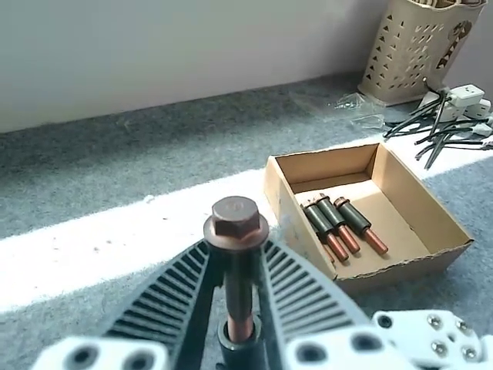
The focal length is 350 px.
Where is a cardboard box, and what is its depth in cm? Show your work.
Position in the image: (424, 237)
Opposite edges: (299, 152), (413, 277)
Size in the image = √((413 − 299)² + (277 − 152)²) = 169 px
True size ≈ 16.9 cm
Distance from the camera = focal length × true size / size in the image = 350 × 16.9 / 169 = 35.0 cm
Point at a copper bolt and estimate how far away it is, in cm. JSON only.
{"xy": [370, 237], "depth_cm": 36.5}
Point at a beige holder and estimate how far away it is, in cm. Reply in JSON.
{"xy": [421, 35], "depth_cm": 50.6}
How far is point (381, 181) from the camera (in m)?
0.428
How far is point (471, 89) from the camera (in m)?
0.552
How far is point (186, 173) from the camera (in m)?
0.418
